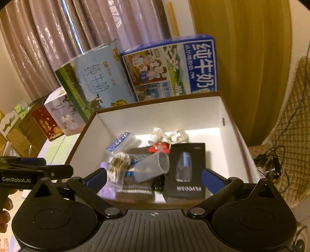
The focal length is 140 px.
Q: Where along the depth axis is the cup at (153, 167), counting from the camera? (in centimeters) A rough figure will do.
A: 28cm
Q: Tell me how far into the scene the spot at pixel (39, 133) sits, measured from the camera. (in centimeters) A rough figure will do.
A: 102cm
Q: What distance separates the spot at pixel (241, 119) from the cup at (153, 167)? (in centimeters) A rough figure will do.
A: 60cm
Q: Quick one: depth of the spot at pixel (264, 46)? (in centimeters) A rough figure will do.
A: 40cm
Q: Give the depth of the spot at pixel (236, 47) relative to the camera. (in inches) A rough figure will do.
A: 17in
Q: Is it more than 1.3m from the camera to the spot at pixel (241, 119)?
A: No
